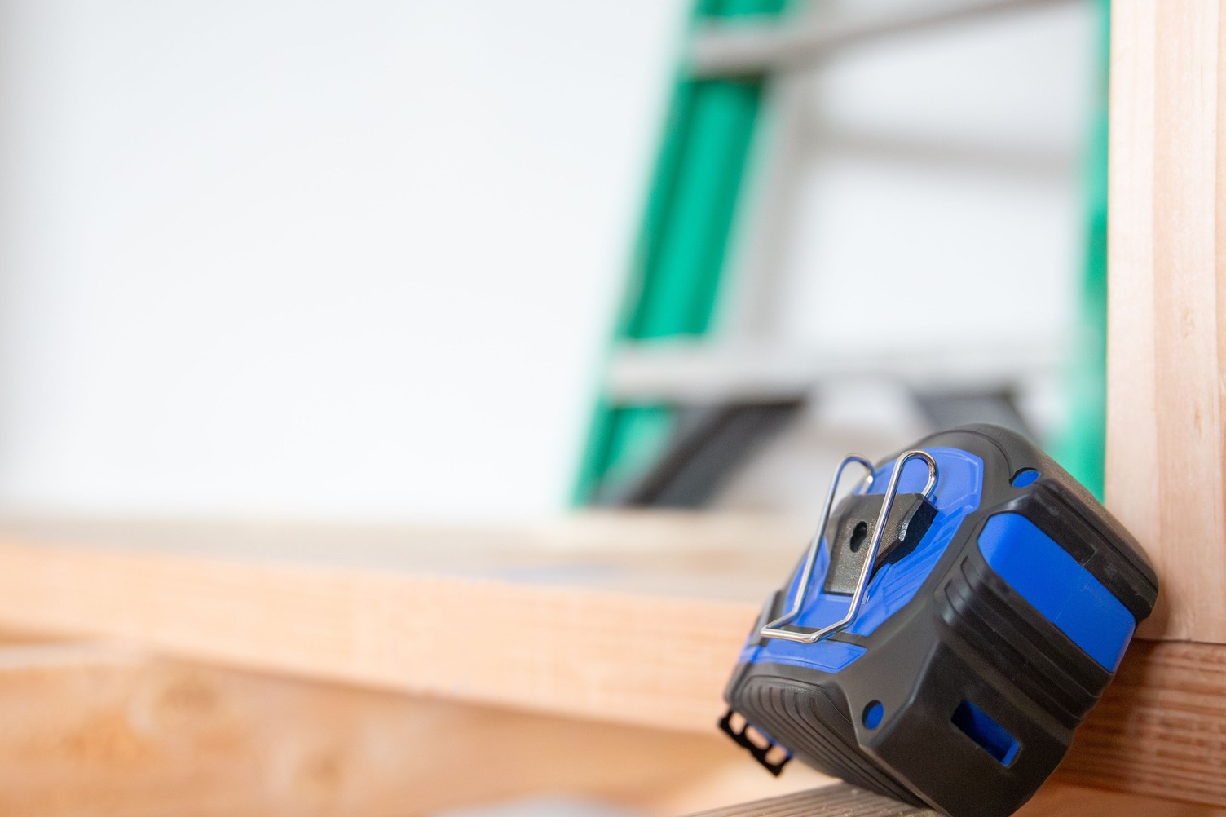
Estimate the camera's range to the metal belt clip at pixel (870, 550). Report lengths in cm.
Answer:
30.9 cm
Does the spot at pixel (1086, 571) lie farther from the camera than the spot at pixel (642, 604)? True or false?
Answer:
false
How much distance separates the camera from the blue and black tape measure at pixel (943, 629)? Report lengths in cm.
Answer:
29.4 cm
